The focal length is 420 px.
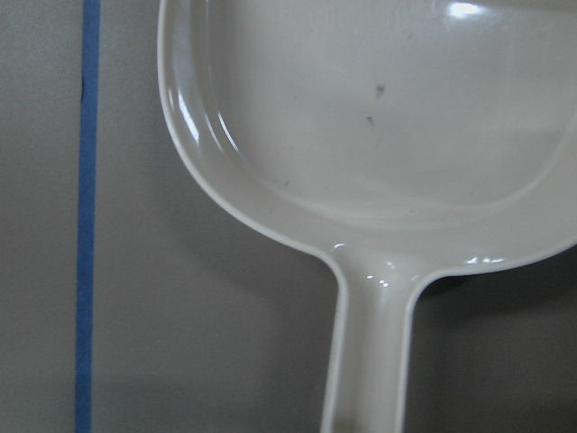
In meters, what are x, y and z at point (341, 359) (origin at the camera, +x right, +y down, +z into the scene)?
(0.021, 0.056, 0.168)

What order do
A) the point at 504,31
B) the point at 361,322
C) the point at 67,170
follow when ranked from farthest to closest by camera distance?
1. the point at 67,170
2. the point at 504,31
3. the point at 361,322

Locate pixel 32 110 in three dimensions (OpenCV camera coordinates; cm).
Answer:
(-14.6, -6.2, 23.8)

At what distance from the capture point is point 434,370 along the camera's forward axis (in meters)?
0.232

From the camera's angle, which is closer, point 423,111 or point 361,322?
point 361,322

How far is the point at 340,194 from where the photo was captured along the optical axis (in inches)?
8.92

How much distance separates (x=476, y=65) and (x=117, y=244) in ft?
0.719

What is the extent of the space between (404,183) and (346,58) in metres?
0.074

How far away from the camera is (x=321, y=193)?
22.7 cm

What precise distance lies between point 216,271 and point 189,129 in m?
0.080

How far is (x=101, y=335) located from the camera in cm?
24.3

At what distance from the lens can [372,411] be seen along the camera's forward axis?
0.553 feet

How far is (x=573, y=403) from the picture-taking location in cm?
22.9

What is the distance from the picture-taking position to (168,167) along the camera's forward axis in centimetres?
23.5

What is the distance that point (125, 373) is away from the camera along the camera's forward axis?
9.57 inches

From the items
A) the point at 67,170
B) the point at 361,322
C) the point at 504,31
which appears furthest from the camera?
the point at 67,170

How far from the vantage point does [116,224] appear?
23.9 cm

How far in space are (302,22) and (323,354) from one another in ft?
0.599

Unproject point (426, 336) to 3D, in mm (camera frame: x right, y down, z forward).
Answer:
(76, 65, 232)

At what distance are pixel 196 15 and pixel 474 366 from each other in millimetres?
242

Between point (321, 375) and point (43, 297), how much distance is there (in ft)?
0.547

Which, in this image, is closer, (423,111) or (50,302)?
(423,111)
